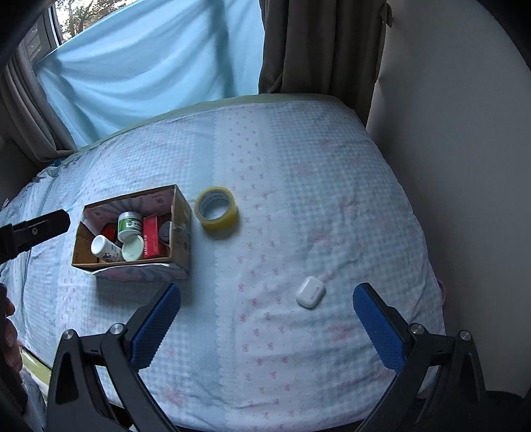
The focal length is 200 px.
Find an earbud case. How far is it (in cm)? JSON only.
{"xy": [310, 291], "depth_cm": 36.9}
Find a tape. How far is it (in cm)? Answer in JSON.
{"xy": [216, 207], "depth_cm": 48.5}
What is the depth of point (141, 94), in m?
0.748
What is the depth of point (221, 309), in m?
0.378
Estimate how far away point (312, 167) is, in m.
0.517
